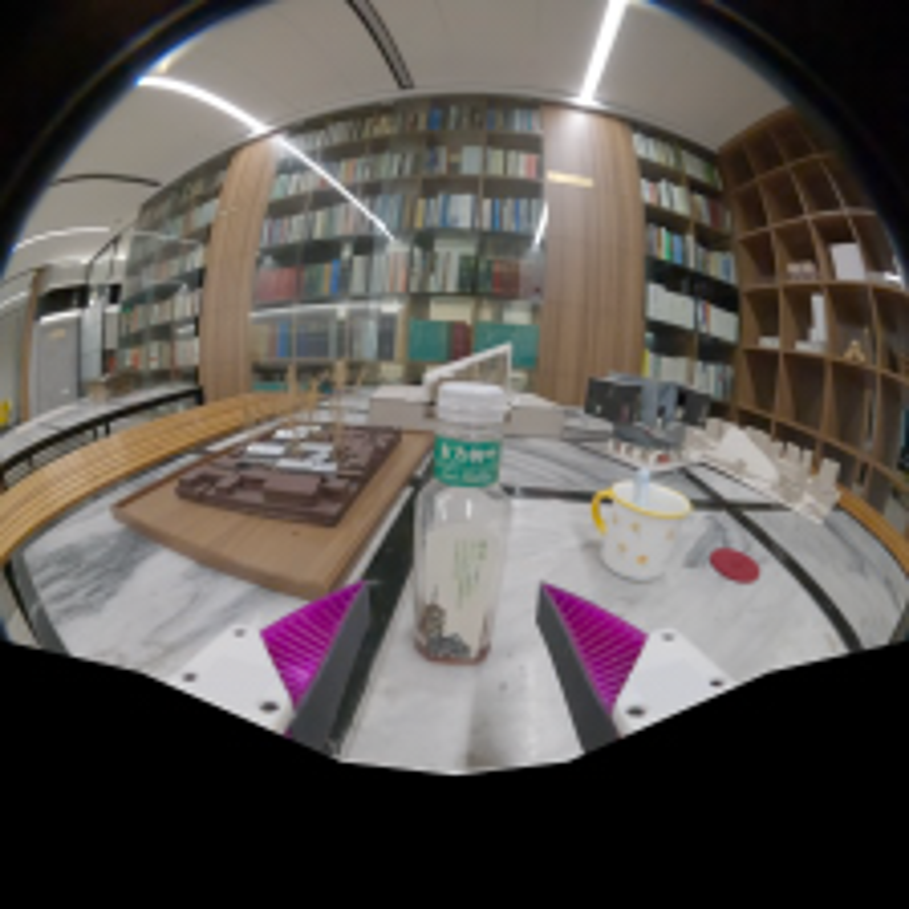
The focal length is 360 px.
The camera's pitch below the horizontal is 17°.
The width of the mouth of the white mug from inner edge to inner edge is 84 millimetres.
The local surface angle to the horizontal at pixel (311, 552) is 1°.
